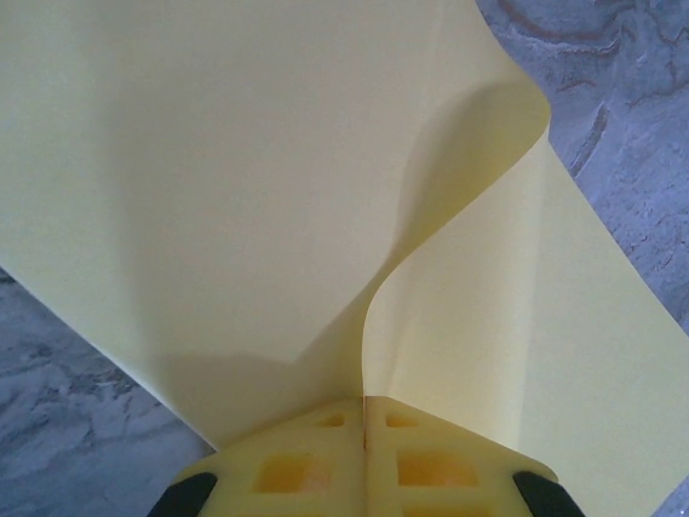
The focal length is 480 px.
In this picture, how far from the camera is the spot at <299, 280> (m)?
About 0.08 metres
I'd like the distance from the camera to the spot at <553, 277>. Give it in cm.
About 13 centimetres
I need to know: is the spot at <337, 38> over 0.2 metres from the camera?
Nope
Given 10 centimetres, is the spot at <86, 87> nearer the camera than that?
Yep
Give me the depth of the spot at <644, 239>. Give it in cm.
About 15 centimetres
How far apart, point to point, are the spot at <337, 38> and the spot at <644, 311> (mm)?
About 140 millimetres
